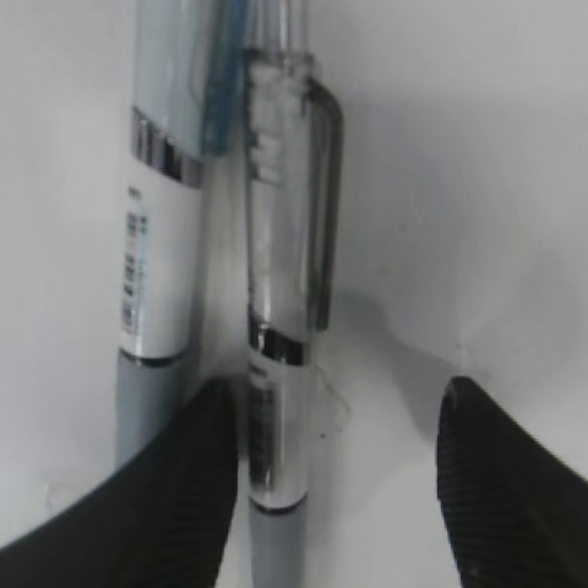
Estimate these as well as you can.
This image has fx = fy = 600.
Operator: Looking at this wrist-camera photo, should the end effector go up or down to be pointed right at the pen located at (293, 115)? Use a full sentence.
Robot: As shown by the wrist cam, the gripper reaches the pen located at (293, 115) in aim by moving up.
